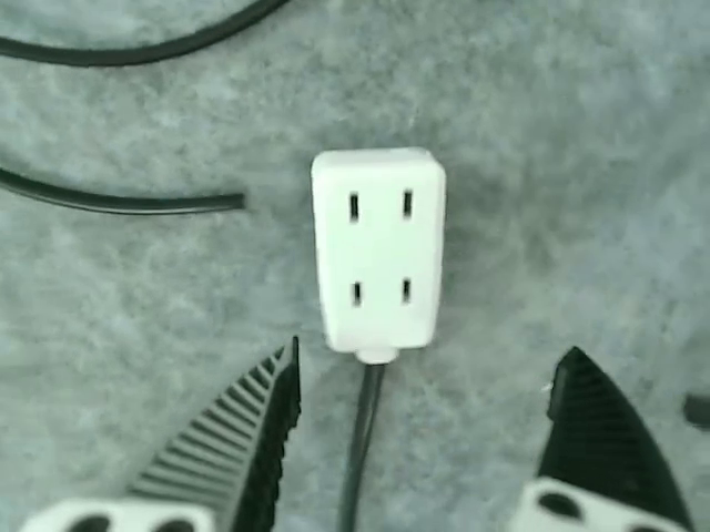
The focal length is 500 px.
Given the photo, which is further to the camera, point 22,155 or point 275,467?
point 22,155

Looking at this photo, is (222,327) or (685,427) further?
(685,427)

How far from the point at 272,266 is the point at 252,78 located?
4.9 centimetres

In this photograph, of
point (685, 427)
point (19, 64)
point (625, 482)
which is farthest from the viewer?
point (685, 427)

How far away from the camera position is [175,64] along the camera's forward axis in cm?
12.3

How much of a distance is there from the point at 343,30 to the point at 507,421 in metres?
0.125

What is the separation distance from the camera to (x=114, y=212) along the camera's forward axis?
0.128m

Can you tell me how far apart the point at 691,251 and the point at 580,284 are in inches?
1.40

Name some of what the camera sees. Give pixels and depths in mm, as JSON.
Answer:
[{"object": "white socket block", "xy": [377, 249], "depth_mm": 117}]

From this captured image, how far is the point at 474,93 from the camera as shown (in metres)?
0.132

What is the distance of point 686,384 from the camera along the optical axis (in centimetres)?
16.4

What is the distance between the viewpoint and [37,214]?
128mm

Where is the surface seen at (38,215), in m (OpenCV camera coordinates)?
(-0.080, -0.013, 0.128)

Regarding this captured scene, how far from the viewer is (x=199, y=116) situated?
4.97 inches

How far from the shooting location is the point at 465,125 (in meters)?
0.134

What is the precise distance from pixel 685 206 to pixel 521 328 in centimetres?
5.9

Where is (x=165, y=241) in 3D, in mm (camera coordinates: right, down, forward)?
(-50, -7, 133)

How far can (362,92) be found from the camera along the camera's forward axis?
0.129 meters
